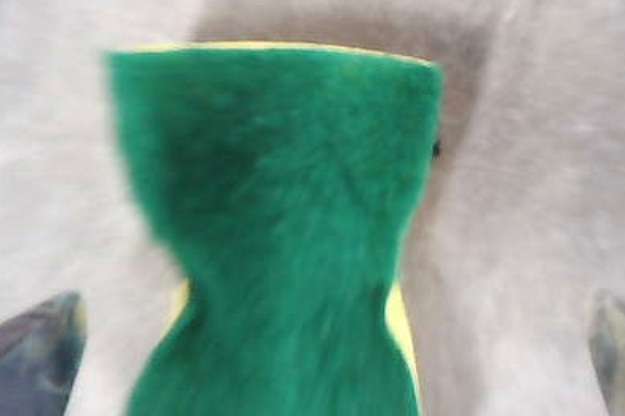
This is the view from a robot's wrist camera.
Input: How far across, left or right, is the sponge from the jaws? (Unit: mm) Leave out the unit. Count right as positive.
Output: -12
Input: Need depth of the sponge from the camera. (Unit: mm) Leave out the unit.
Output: 140
